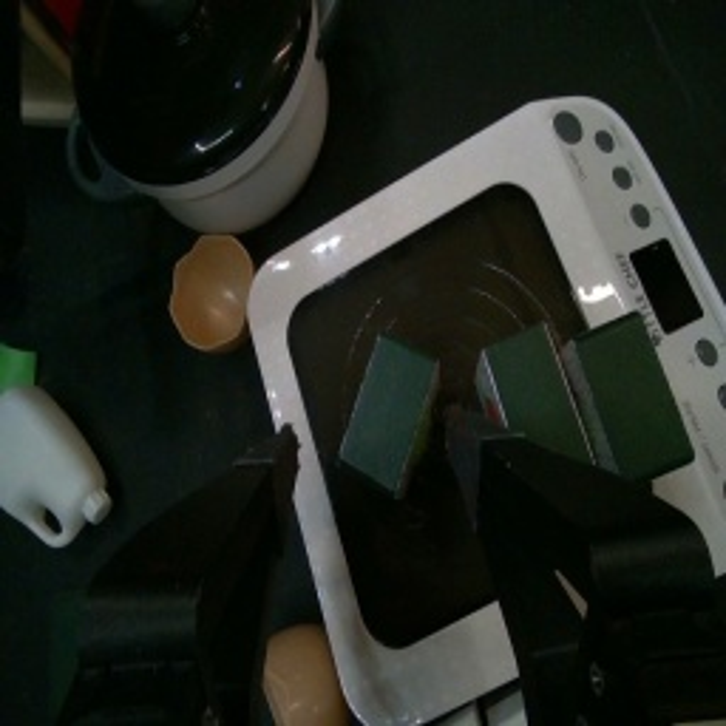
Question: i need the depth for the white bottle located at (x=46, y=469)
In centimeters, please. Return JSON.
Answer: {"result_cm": 21.9}

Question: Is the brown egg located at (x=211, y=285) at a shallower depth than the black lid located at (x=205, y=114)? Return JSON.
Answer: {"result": false}

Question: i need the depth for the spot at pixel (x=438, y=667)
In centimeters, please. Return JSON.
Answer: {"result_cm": 16.3}

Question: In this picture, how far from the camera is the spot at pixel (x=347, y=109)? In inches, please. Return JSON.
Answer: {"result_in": 9.7}

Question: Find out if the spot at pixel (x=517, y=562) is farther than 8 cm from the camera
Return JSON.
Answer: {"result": true}

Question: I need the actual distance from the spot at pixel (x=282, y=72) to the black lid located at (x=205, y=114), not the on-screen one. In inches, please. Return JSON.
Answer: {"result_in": 1.4}

